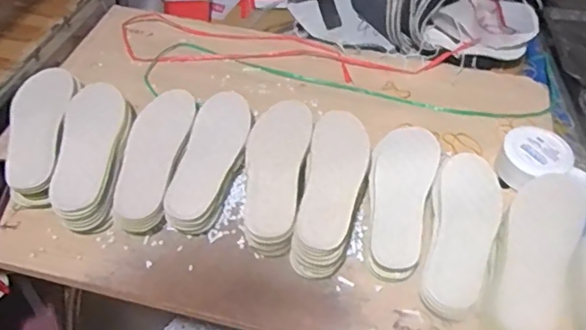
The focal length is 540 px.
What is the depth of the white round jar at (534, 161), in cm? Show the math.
Edge pixels: (495, 159), (574, 159)
True size ≈ 12.3 cm
Size in the image = 574 - 495 = 79 px
Distance from the camera = focal length · true size / size in the image = 540 · 12.3 / 79 = 84.1 cm
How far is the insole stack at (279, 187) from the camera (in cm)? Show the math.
Edge pixels: (289, 100), (259, 254)
True size ≈ 22.5 cm
Size in the image = √((289 - 259)² + (254 - 100)²) = 157 px
Distance from the camera = focal length · true size / size in the image = 540 · 22.5 / 157 = 77.4 cm
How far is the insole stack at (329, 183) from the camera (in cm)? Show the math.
Edge pixels: (349, 112), (310, 278)
True size ≈ 24.4 cm
Size in the image = √((349 - 310)² + (278 - 112)²) = 171 px
Distance from the camera = focal length · true size / size in the image = 540 · 24.4 / 171 = 77.1 cm
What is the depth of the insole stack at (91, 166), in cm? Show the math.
Edge pixels: (107, 83), (71, 231)
True size ≈ 22.5 cm
Size in the image = √((107 - 71)² + (231 - 83)²) = 152 px
Distance from the camera = focal length · true size / size in the image = 540 · 22.5 / 152 = 79.9 cm
